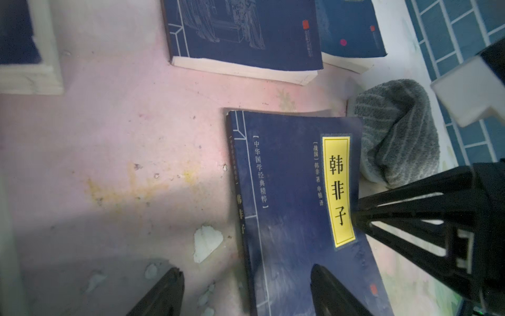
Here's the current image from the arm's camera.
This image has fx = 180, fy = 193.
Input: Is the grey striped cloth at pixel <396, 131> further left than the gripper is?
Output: no
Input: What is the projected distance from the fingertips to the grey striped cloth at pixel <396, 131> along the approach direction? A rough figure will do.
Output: approx. 5 in
